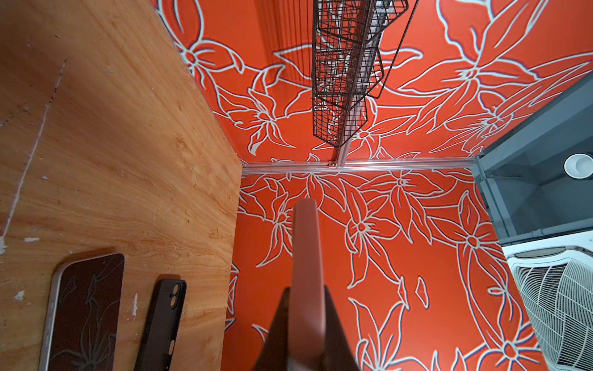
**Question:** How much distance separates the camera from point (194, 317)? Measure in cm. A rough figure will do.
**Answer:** about 44 cm

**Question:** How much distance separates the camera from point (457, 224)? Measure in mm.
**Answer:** about 765 mm

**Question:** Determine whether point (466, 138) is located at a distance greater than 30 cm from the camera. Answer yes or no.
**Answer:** yes

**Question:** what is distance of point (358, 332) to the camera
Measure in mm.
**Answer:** about 650 mm

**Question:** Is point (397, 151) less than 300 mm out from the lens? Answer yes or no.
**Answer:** no

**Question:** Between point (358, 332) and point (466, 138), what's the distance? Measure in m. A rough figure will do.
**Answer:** about 0.71 m

